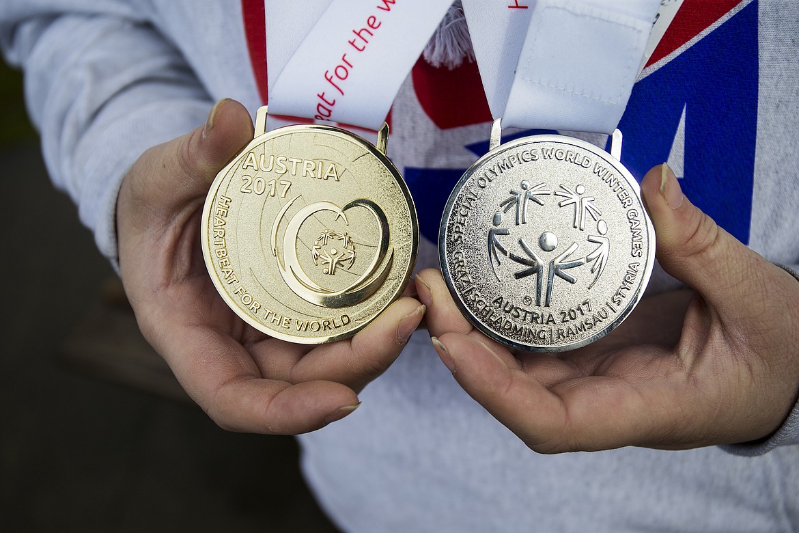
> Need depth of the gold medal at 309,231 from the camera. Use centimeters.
22.9
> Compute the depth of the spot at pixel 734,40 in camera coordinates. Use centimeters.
20.9
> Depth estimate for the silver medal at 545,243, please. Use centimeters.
22.0
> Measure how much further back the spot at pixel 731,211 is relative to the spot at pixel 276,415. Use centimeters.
3.1
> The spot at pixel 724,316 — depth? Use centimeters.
20.5
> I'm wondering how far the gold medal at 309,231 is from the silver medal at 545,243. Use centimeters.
7.6
